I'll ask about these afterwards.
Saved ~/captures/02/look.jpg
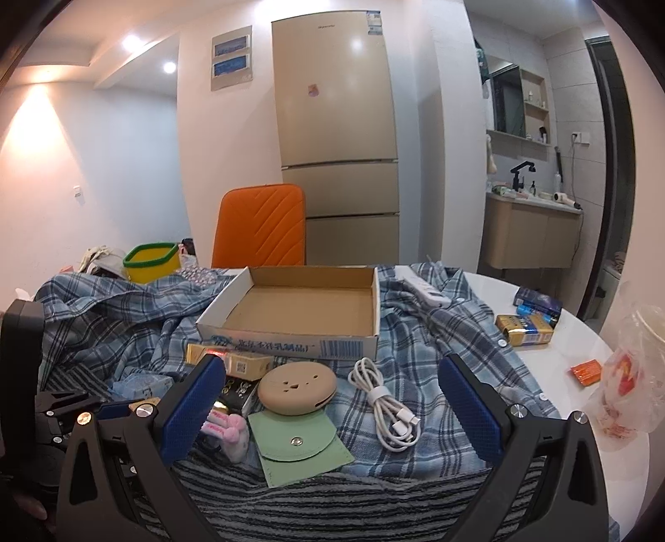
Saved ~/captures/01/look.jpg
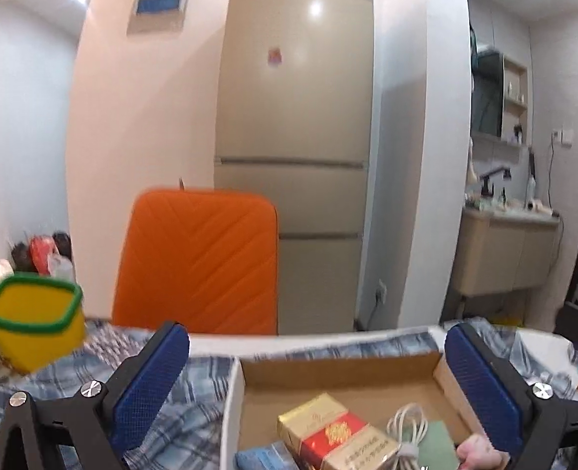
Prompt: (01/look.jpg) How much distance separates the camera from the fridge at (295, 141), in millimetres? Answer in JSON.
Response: {"answer_mm": 956}

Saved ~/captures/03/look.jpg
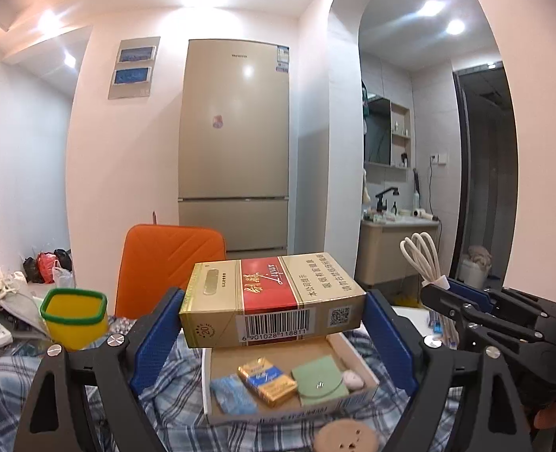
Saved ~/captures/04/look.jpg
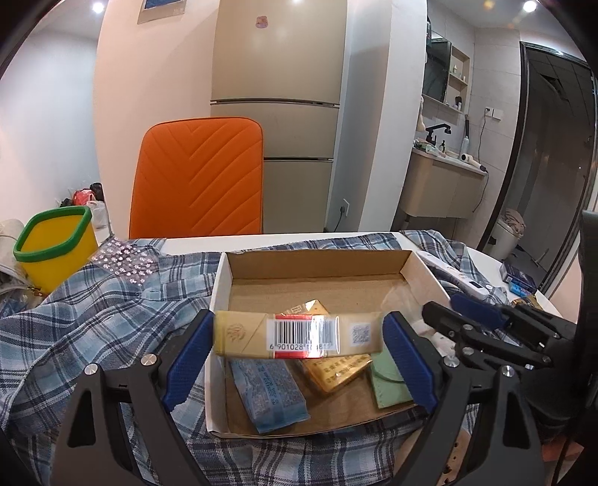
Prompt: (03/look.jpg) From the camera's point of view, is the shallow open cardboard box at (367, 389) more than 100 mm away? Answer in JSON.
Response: {"answer": true}

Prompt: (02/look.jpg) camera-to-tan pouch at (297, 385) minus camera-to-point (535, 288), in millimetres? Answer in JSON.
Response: {"answer_mm": -1465}

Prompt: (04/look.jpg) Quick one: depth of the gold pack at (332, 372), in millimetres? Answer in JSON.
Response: {"answer_mm": 164}

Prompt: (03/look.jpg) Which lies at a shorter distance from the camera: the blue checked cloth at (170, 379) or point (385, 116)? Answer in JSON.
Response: {"answer": "blue checked cloth at (170, 379)"}

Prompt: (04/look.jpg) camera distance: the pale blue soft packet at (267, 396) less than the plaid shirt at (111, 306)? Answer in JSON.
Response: {"answer": true}

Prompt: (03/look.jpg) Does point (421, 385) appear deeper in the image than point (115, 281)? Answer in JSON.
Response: {"answer": false}

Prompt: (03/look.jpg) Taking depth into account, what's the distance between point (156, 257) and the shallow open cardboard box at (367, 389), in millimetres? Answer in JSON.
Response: {"answer_mm": 637}

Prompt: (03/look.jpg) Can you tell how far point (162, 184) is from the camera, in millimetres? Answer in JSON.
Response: {"answer_mm": 1431}

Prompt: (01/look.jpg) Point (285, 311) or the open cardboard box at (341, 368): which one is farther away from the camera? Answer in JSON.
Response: {"answer": "point (285, 311)"}

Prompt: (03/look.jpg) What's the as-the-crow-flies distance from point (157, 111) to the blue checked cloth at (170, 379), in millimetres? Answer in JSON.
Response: {"answer_mm": 1565}

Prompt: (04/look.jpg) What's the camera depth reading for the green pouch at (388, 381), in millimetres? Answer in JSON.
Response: {"answer_mm": 168}

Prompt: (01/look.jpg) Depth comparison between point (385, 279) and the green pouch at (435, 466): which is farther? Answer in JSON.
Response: {"answer": "point (385, 279)"}

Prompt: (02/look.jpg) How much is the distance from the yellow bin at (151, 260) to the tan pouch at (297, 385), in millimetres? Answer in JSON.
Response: {"answer_mm": 431}

